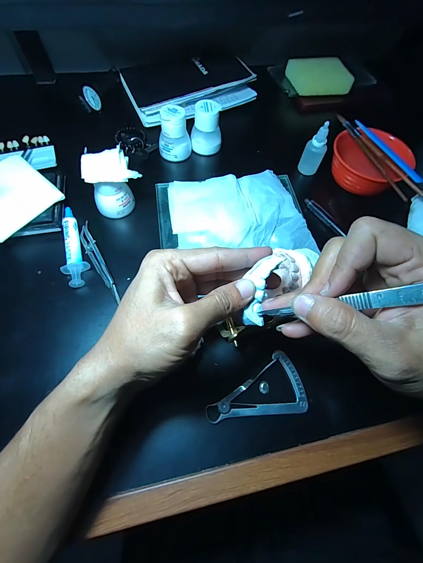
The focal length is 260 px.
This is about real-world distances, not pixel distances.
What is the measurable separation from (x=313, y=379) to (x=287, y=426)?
5.4 cm

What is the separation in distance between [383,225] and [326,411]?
0.200 metres

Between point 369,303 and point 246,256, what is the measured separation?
8.5 cm

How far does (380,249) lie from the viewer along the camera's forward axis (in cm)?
14.4

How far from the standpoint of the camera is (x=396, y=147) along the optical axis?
0.365 m

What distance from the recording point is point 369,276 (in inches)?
6.89

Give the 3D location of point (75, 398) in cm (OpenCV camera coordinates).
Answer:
(-8.5, 7.3, 16.1)

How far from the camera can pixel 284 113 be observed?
517 millimetres

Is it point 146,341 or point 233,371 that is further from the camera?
point 233,371

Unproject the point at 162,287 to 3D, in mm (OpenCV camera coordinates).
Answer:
(-33, 4, 176)

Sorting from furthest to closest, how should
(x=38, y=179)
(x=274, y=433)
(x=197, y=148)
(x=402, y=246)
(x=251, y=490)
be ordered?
(x=197, y=148), (x=38, y=179), (x=274, y=433), (x=251, y=490), (x=402, y=246)

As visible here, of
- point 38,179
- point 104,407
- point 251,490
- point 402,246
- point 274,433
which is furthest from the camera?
point 38,179

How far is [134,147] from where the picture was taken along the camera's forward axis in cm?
40.4

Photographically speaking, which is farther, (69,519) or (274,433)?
(274,433)

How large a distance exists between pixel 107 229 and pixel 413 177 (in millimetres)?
429

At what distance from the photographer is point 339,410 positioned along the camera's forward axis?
0.848 feet

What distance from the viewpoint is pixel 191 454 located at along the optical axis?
9.68 inches

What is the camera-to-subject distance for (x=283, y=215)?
0.355m

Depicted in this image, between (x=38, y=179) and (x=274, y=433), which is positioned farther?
(x=38, y=179)

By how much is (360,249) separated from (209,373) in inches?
7.48

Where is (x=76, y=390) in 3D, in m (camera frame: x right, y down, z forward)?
(-0.084, 0.068, 0.162)

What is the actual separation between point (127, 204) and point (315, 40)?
1.565 ft

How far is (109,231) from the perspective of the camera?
0.388 metres
